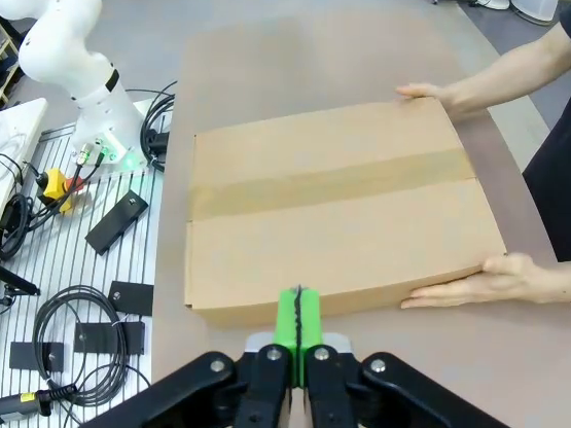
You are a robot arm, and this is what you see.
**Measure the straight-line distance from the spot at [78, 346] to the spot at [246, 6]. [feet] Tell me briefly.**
Best guess: 8.4ft.

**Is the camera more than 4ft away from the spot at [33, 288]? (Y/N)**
N

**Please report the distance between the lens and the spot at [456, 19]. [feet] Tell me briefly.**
Maybe 7.2ft.

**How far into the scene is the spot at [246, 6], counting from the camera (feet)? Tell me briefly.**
About 8.0ft from the camera.

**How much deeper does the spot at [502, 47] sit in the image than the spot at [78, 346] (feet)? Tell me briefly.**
The spot at [502, 47] is farther by 4.6ft.

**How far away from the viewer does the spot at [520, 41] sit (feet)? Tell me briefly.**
Looks like 6.7ft.

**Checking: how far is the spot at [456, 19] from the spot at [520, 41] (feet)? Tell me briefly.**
I'd say 1.6ft.

